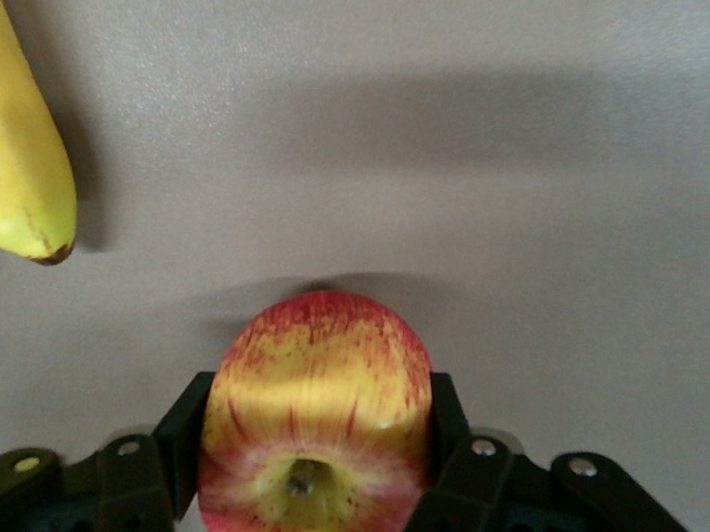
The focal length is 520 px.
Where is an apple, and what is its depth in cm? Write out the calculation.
Location: (315, 432)
Endpoints: (205, 411), (430, 411)
Size in the image = 430 − 205 = 225 px
Real size ≈ 5.6 cm
Distance = focal length × real size / size in the image = 520 × 5.6 / 225 = 12.9 cm
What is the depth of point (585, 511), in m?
0.096
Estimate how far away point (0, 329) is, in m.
0.189
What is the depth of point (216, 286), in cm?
18.5
